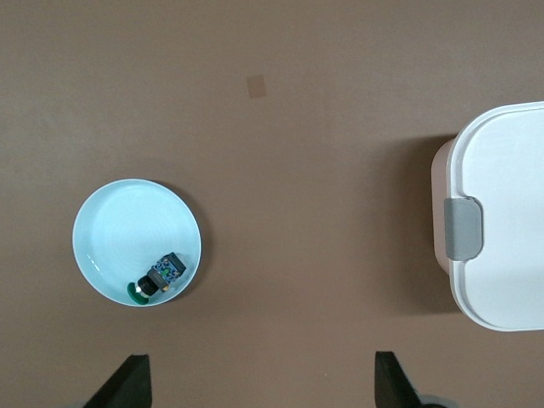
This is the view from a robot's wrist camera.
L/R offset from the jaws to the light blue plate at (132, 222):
Left 218 mm.
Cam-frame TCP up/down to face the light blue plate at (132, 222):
Up.
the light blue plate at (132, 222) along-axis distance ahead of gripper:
390 mm.
